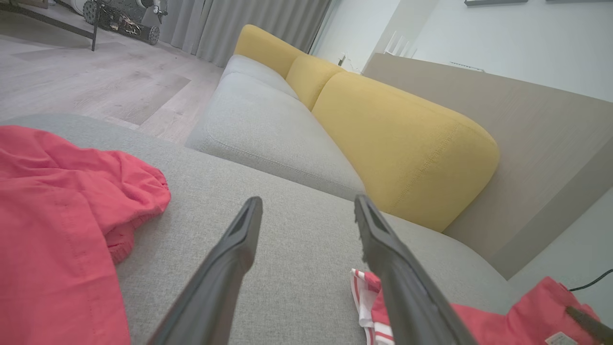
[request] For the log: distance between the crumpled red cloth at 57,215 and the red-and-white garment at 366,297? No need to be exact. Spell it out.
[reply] Two hundred seventy-one millimetres.
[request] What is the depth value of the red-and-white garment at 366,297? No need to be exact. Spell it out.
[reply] Two hundred forty-eight millimetres.
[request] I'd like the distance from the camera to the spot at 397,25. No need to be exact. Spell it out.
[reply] One thousand six hundred eighty-three millimetres.
